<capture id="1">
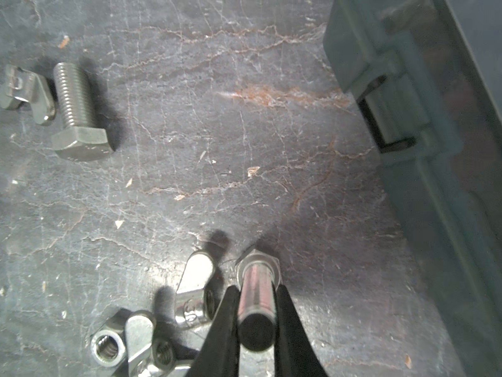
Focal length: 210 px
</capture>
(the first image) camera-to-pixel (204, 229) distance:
12.7 cm
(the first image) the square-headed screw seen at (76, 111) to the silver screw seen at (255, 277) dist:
12.8 cm
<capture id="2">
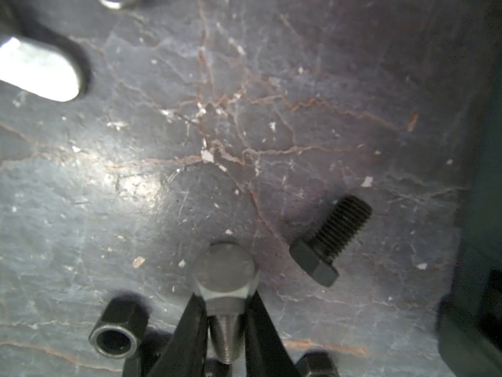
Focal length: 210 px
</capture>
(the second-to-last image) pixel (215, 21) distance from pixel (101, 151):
9.6 cm
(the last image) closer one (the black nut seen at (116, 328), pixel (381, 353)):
the black nut seen at (116, 328)
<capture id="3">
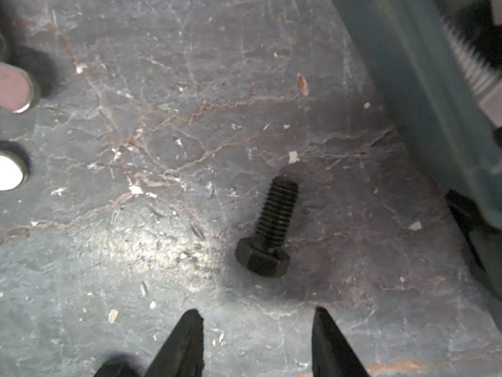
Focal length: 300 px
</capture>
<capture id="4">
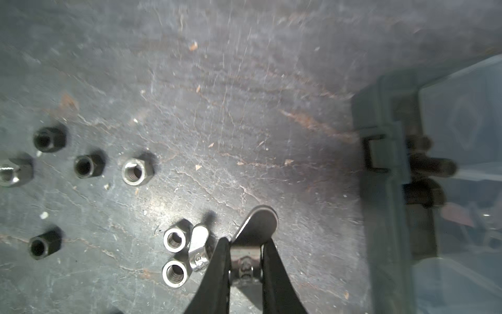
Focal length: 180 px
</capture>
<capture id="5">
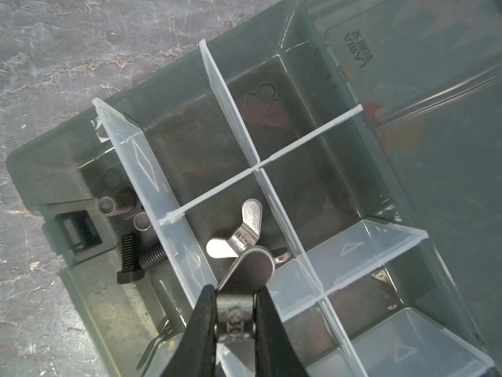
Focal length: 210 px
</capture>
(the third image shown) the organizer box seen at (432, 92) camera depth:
6.0 cm
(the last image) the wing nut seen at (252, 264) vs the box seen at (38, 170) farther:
the box
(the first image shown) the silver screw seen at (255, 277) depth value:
9.7 cm
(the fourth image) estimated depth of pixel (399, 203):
11.6 cm
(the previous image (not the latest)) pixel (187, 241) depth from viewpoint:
16.9 cm
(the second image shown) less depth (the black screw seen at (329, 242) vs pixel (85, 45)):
pixel (85, 45)
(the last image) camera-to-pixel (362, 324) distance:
17.6 cm
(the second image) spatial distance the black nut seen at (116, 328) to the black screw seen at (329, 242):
9.3 cm
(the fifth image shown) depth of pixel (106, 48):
16.2 cm
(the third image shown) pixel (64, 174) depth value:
12.2 cm
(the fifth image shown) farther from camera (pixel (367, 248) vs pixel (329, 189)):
pixel (329, 189)
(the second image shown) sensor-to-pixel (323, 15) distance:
6.7 cm
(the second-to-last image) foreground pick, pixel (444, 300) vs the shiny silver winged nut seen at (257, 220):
the shiny silver winged nut seen at (257, 220)
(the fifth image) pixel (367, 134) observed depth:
13.0 cm
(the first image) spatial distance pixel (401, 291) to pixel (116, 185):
17.5 cm
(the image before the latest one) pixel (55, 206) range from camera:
18.0 cm
